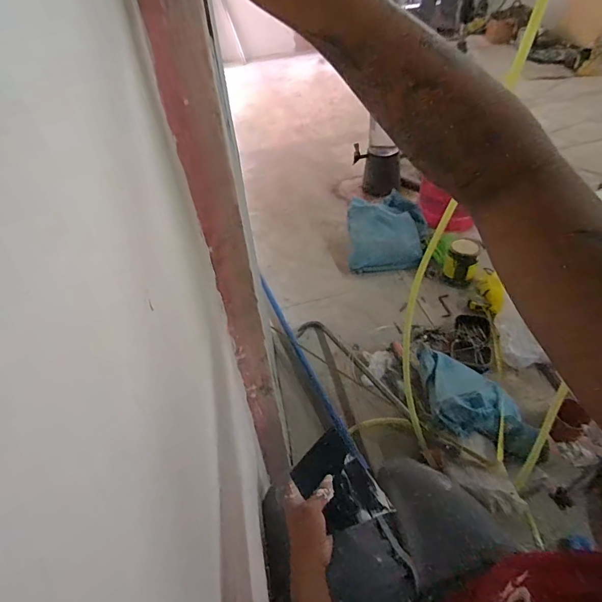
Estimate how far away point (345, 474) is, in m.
0.564
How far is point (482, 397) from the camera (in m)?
0.906
